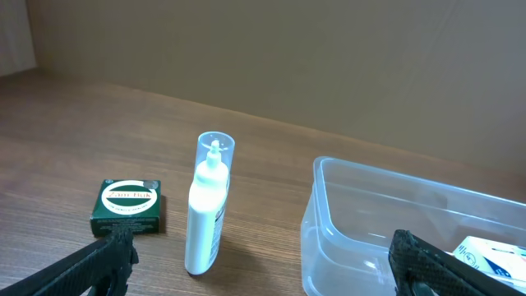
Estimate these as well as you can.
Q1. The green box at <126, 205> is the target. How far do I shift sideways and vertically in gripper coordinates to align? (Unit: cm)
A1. The sideways and vertical offset from the gripper's axis to the green box at <126, 205> is 14.4 cm to the left and 10.4 cm down.

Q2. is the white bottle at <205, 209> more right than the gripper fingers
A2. No

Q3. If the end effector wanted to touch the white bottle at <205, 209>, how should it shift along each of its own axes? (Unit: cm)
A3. It's 4.4 cm to the left, 6.2 cm down and 9.6 cm forward in the gripper's frame.

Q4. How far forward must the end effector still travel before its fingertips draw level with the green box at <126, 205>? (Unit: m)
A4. It's 0.153 m.

